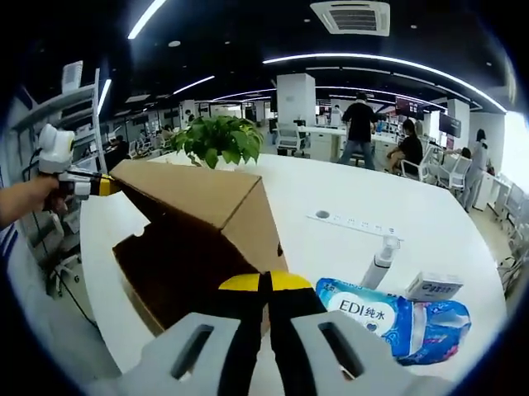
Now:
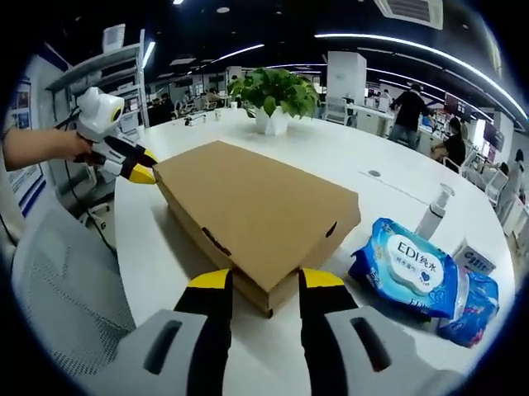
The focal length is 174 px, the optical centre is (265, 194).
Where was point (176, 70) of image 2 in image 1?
[132, 107]
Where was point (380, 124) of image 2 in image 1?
[333, 141]
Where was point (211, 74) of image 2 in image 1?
[165, 110]
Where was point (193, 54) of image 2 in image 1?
[148, 91]
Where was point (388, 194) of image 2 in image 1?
[338, 236]
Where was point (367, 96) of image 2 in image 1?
[318, 113]
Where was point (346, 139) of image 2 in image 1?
[294, 175]
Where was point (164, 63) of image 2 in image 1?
[121, 100]
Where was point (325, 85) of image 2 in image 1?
[275, 110]
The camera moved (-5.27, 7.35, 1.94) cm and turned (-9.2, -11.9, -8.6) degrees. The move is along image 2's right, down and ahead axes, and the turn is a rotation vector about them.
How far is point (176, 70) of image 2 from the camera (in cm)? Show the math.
In image 1: (132, 107)
Lens distortion: too large to triangulate
Depth by eye ~ 456.6 cm
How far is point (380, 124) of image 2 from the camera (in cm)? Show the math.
In image 1: (333, 141)
Lens distortion: too large to triangulate
Depth by eye ~ 239.4 cm
